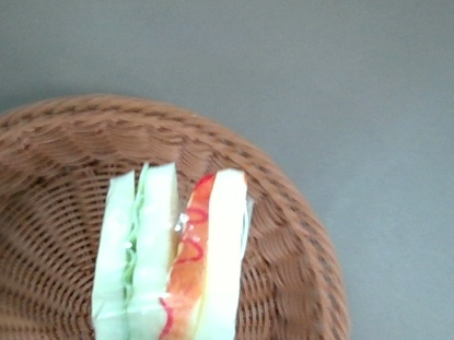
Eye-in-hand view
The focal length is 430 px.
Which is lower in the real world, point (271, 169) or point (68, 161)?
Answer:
point (68, 161)
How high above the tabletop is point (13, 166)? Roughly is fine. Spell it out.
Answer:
thirty-four millimetres
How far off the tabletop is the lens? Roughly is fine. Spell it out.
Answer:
three hundred four millimetres
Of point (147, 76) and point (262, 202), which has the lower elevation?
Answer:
point (147, 76)
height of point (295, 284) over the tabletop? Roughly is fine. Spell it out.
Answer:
thirty-two millimetres
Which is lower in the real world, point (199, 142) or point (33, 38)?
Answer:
point (33, 38)
